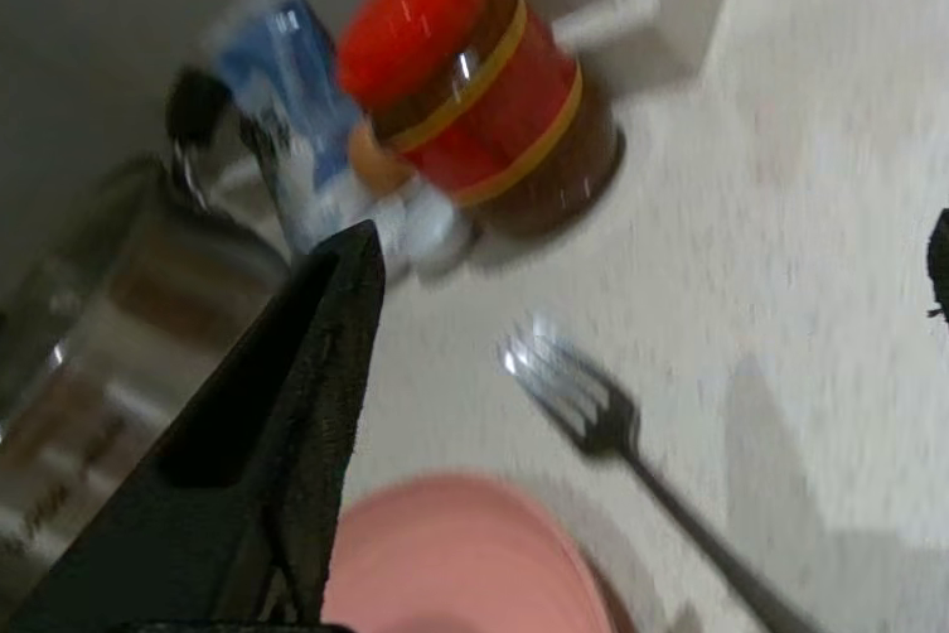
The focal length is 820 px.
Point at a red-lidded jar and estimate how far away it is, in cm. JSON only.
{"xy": [480, 105], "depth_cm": 34.0}
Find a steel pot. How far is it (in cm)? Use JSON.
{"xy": [72, 370], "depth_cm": 35.7}
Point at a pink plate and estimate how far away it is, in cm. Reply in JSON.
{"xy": [464, 594], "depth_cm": 28.1}
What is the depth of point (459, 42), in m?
0.332
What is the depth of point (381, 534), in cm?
30.3
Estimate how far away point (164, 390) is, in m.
0.388
